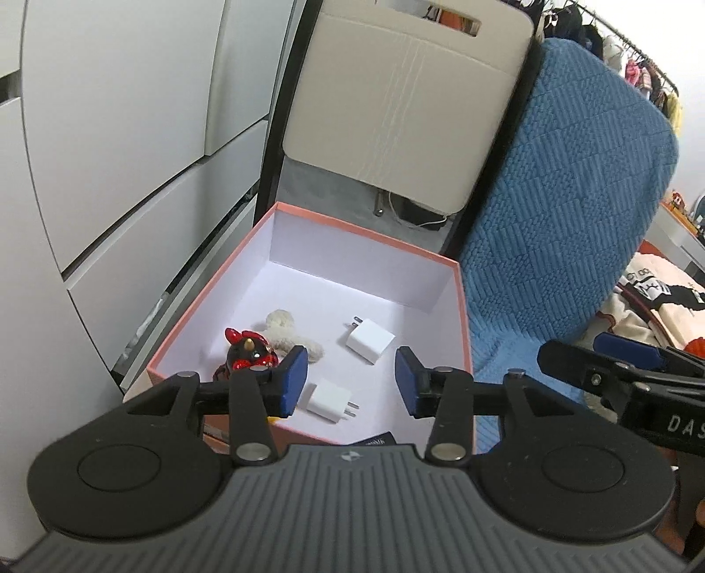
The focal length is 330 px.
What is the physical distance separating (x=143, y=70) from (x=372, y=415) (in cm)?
51.6

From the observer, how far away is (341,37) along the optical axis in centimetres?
37.8

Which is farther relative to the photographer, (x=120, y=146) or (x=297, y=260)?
(x=297, y=260)

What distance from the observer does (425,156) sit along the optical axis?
44.8 cm

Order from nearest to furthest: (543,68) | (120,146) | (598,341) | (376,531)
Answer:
1. (376,531)
2. (598,341)
3. (120,146)
4. (543,68)

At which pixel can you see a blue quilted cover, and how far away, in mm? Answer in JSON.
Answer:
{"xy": [559, 210], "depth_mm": 455}

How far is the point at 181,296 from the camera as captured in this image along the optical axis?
622mm

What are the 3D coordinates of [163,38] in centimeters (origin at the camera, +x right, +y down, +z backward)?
(-23.5, -29.6, -28.0)

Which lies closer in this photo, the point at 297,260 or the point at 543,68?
the point at 543,68

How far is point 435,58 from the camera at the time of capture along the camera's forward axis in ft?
1.217

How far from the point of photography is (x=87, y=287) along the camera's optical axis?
0.321m

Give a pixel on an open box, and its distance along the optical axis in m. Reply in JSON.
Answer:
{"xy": [212, 304], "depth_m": 0.361}

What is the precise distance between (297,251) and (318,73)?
11.11 inches

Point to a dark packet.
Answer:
(379,440)

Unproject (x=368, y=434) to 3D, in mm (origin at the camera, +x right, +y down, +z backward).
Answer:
(18, 191, -372)

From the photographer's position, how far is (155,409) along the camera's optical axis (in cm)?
7.7

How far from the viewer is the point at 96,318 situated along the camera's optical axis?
352 millimetres

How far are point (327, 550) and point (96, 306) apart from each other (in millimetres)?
463

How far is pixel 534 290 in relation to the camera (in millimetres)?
542

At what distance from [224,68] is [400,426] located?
612 millimetres
